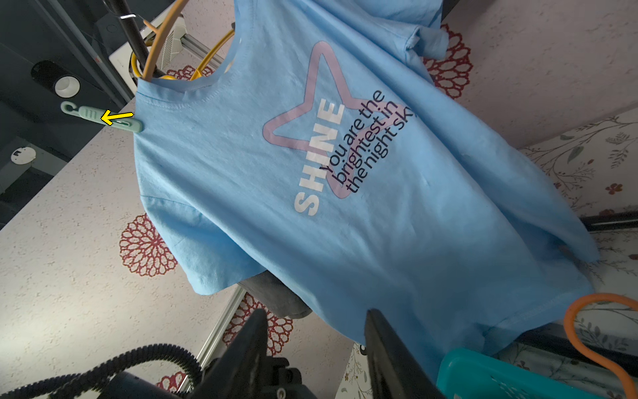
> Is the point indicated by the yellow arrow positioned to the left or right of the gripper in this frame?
left
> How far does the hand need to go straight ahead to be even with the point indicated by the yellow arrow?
19.9 centimeters
